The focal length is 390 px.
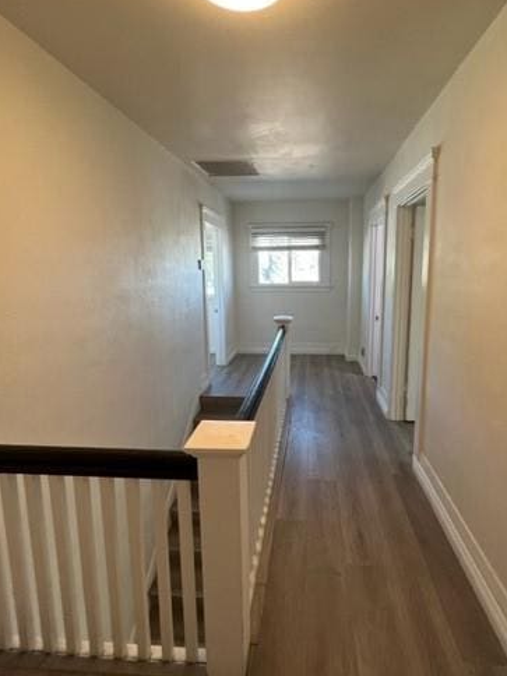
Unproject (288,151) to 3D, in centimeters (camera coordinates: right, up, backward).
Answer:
(32, 167, -339)

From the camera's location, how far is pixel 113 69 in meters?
1.98

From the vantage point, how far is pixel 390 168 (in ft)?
12.0

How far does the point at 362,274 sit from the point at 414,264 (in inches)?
96.9

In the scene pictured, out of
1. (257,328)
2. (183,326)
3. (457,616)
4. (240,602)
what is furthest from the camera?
(257,328)

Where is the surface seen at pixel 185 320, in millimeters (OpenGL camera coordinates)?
(-671, 187, -3994)

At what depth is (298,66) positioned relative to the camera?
1875 mm

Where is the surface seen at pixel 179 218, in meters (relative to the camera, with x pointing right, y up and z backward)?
(-0.70, 1.16, -3.77)

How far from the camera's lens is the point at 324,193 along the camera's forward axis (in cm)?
541

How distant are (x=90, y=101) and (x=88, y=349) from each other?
1379 mm

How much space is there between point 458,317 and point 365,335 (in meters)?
3.58

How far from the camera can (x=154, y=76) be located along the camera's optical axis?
2042 millimetres

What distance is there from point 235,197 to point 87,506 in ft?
17.1

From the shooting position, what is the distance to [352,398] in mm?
4249

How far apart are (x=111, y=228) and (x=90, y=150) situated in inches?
17.5

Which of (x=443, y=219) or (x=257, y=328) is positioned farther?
(x=257, y=328)

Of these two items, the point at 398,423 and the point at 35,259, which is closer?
the point at 35,259

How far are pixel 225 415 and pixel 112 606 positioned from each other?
3068 millimetres

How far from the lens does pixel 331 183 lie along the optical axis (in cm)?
475

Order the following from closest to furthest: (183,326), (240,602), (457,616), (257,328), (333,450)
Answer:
1. (240,602)
2. (457,616)
3. (333,450)
4. (183,326)
5. (257,328)

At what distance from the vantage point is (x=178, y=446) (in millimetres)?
3781

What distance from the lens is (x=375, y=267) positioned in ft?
15.1

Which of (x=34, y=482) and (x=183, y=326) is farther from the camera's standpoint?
(x=183, y=326)
